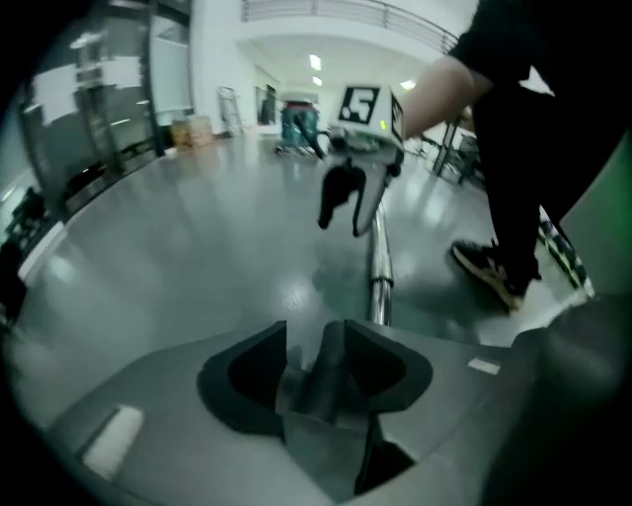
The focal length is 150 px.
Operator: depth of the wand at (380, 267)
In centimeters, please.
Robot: Roughly 28.2 cm from the viewpoint.
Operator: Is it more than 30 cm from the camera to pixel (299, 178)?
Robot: Yes.
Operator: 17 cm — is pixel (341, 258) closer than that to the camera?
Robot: No.
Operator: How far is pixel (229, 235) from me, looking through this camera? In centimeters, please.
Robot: Somewhere near 32.8 cm.
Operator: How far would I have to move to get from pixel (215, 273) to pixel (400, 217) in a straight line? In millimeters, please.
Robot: My estimate is 557 mm.
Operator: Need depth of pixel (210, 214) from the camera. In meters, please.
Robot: Roughly 0.383 m from the viewpoint.
